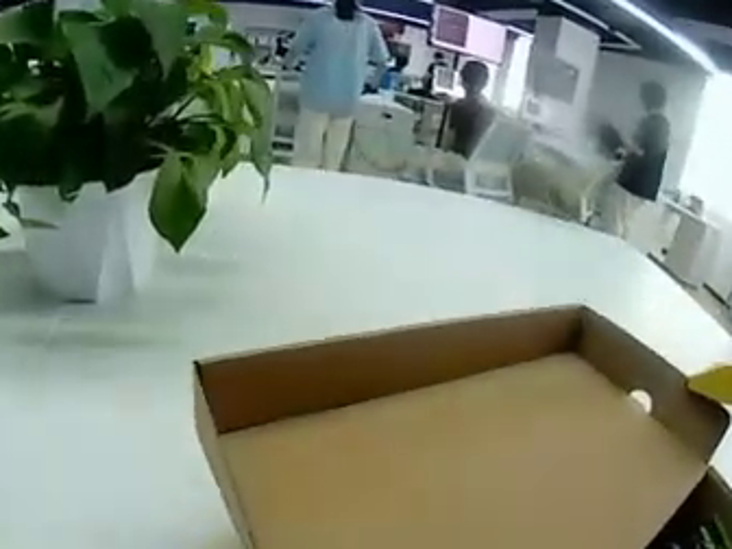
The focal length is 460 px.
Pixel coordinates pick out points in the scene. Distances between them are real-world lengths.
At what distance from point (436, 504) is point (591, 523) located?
8.2cm

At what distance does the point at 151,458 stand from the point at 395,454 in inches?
6.26

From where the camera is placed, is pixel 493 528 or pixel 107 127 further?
pixel 107 127

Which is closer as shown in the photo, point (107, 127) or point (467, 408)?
point (467, 408)

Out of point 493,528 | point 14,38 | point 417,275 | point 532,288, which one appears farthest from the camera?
point 532,288

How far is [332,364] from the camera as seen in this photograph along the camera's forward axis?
0.22 meters

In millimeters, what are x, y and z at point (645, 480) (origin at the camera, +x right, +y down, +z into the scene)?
(168, 105, 209)

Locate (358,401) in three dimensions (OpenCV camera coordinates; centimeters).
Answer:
(-0.3, 6.6, 23.3)

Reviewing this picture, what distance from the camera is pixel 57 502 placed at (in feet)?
0.65

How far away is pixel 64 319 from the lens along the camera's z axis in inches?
13.78

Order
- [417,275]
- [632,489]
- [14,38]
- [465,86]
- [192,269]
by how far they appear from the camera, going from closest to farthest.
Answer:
[632,489]
[14,38]
[192,269]
[417,275]
[465,86]

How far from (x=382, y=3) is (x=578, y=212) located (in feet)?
12.98

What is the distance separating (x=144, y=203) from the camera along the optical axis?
1.235 ft

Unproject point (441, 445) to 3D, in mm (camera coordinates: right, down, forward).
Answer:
(40, 83, 215)

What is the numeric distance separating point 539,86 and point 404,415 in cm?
342.4

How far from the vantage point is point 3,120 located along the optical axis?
226 millimetres

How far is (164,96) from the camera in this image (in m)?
0.31

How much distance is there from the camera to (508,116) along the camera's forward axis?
7.391 feet

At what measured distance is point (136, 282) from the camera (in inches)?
16.25

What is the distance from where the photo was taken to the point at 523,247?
790 mm

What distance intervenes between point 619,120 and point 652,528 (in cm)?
536.0

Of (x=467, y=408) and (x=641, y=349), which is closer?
(x=467, y=408)

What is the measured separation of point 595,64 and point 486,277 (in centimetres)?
539.9
